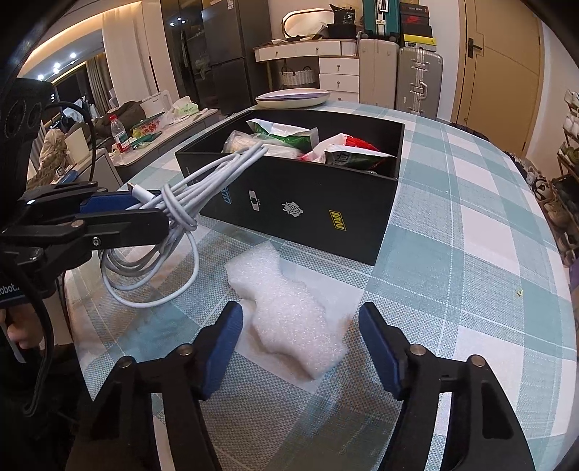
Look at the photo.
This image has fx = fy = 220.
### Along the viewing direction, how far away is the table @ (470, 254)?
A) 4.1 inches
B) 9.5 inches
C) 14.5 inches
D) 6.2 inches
D) 6.2 inches

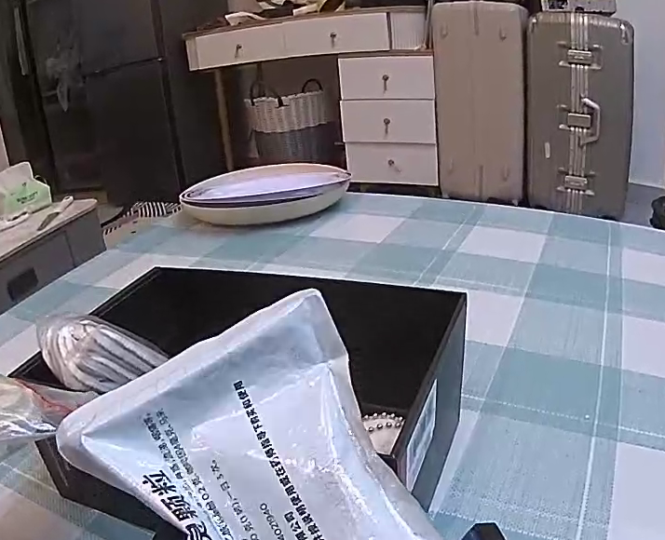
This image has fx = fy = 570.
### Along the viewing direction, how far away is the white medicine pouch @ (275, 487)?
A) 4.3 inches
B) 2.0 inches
A) 4.3 inches

